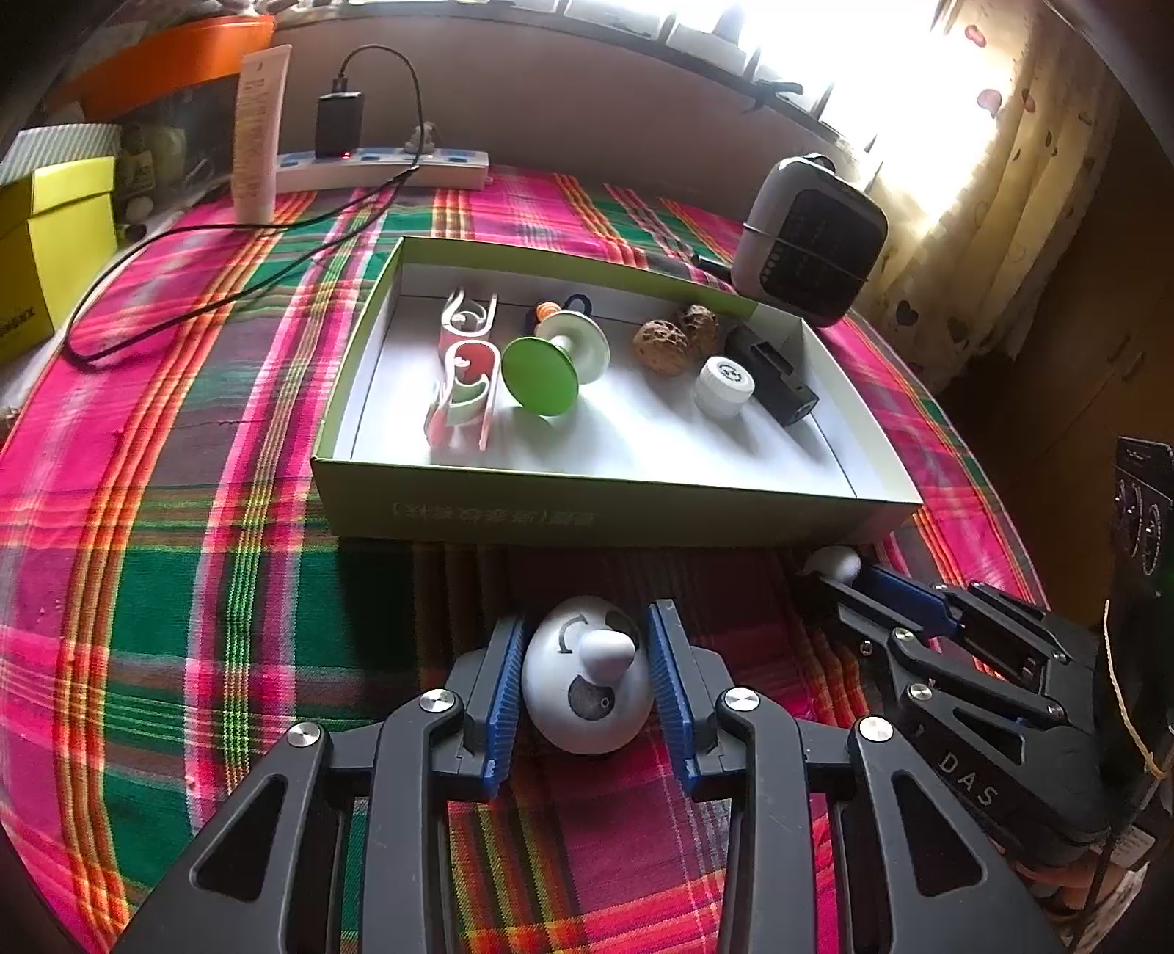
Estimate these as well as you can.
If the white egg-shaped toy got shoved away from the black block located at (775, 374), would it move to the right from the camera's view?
no
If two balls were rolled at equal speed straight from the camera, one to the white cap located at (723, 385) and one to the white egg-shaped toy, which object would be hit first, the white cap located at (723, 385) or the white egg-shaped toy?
the white egg-shaped toy
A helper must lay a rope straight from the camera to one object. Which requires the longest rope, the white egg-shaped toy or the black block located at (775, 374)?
the black block
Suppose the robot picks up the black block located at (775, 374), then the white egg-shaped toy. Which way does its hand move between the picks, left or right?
left
